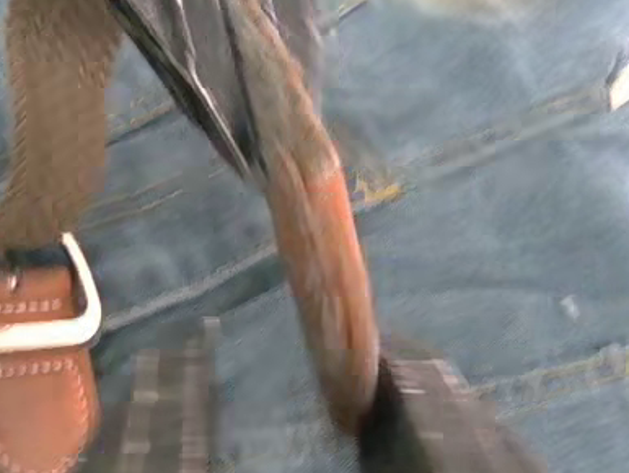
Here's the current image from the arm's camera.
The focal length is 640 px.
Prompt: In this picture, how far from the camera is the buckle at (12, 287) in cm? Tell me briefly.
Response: The depth of the buckle at (12, 287) is 15.0 cm.

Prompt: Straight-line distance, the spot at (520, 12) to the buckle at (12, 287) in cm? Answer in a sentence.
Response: A string stretched from the spot at (520, 12) to the buckle at (12, 287) would measure 27.7 cm.

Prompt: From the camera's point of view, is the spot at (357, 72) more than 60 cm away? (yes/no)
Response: No.

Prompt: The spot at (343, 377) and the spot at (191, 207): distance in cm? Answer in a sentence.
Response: A straight line from the spot at (343, 377) to the spot at (191, 207) would be 14.1 cm long.

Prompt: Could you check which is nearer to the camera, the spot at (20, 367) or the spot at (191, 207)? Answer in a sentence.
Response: In the comparison between the spot at (20, 367) and the spot at (191, 207), the closer to the camera is the spot at (20, 367).

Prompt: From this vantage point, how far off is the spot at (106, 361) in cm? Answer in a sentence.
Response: The camera is separated from the spot at (106, 361) by 17.4 cm.

